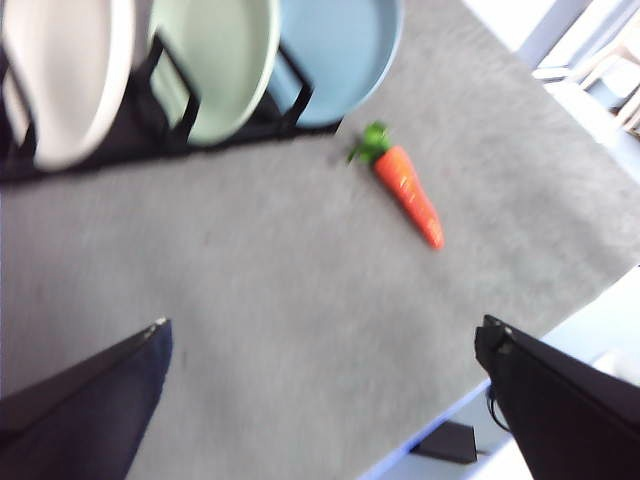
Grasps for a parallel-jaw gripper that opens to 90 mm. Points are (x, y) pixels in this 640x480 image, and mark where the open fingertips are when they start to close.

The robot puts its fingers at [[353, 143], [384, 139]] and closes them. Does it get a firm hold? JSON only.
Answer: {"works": false, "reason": "off_balance"}

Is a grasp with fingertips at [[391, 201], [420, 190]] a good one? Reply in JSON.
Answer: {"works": true}

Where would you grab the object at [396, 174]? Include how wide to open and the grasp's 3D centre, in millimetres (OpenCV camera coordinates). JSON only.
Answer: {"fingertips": [[385, 199], [430, 200]], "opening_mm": 70, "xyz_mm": [102, -51, 572]}

